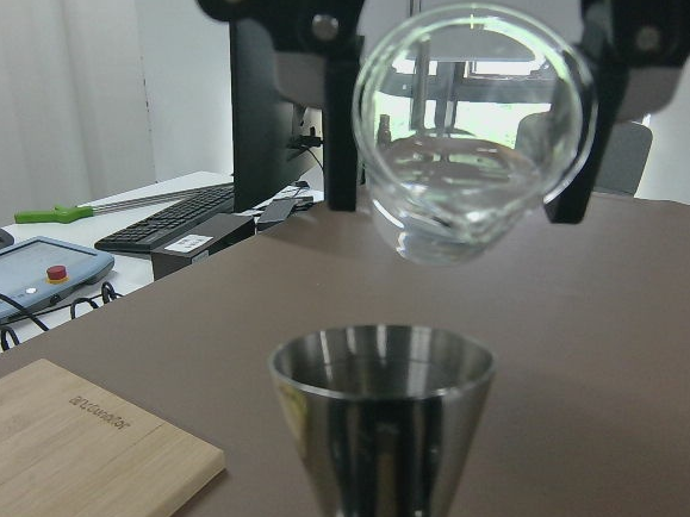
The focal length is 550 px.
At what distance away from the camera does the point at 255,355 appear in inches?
22.65

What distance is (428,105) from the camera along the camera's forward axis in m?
0.143

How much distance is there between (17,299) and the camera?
83.3 cm

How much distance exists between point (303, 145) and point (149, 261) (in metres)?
0.384

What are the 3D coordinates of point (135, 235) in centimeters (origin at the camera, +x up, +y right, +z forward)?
(4.7, -42.4, 111.5)

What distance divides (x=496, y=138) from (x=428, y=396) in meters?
0.072

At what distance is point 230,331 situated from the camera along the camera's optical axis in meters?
0.621

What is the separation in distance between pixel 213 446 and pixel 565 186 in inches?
15.12

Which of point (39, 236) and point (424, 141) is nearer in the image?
point (424, 141)

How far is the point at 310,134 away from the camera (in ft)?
3.857

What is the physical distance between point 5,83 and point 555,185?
2.781m

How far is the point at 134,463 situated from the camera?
1.336ft

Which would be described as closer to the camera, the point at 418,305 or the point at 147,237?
the point at 418,305

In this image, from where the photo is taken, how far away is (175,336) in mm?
608

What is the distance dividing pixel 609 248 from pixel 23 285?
0.936 meters

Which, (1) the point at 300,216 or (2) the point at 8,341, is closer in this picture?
(2) the point at 8,341

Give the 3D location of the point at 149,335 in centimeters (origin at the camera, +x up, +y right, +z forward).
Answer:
(-8.5, -21.6, 60.9)

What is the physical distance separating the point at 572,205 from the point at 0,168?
2.774 metres

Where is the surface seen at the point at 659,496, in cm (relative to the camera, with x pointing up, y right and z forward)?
(-17.5, 23.1, 40.8)

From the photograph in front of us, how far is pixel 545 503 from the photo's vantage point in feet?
1.318

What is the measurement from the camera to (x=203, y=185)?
1.548 metres

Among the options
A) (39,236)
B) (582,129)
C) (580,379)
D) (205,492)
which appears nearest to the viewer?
(582,129)

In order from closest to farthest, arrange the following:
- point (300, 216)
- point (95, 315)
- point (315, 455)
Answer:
point (315, 455), point (95, 315), point (300, 216)
